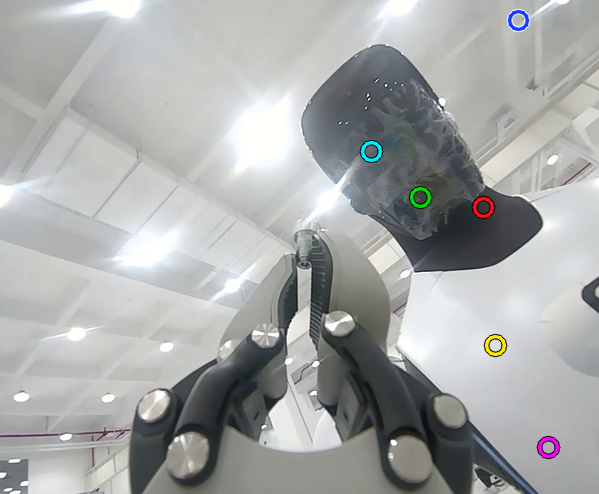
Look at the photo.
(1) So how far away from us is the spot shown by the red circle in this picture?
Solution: Roughly 32.5 centimetres
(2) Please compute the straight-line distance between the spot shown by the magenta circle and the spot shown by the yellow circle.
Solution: Roughly 7.4 centimetres
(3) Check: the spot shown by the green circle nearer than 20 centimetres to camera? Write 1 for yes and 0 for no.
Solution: 0
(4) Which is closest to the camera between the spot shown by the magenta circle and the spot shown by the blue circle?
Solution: The spot shown by the magenta circle
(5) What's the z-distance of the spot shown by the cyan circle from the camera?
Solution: Roughly 33.3 centimetres
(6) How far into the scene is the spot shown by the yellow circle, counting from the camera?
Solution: Roughly 23.6 centimetres
